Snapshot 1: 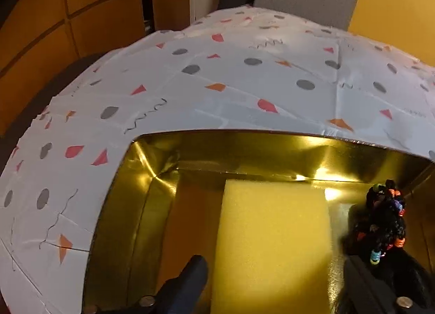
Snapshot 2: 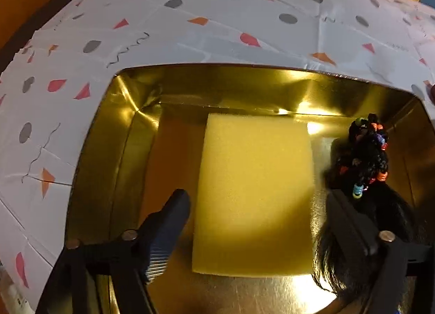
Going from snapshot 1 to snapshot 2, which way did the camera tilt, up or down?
down
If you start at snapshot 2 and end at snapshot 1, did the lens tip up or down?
up
